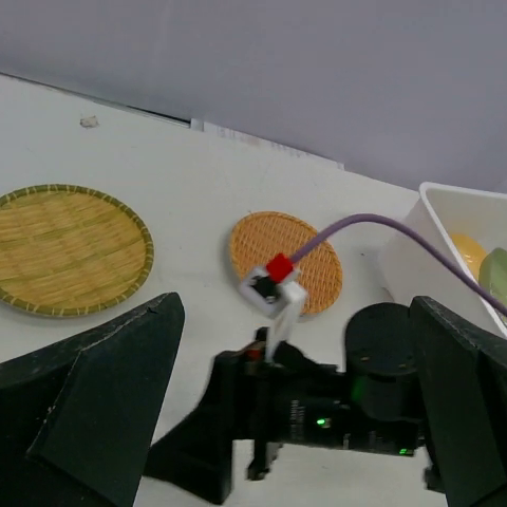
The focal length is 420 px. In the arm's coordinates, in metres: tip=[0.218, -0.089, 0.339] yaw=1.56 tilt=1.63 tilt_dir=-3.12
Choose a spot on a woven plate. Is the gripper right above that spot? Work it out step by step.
Woven plate: at (64, 250)
Where the gripper would land: (130, 496)
Offset right in the picture: about -0.137 m
Offset up in the picture: about 0.229 m
Picture right, in the arm's axes = (cos(yaw), sin(yaw)) = (cos(1.56), sin(1.56)) = (0.011, 1.000)
Picture up, in the arm's axes = (-sin(yaw), cos(yaw)) = (-1.000, 0.011)
Move = offset right * picture right + offset up * picture up = -0.137 * (0.011, 1.000) + 0.229 * (-1.000, 0.011) = (-0.231, -0.134) m
Target = tip + move = (0.218, -0.089) + (-0.231, -0.134) = (-0.013, -0.223) m
Length of the move = sqrt((-0.231)^2 + (-0.134)^2) = 0.267 m
Lined up (within 0.02 m)? 0.267 >= 0.02, so no
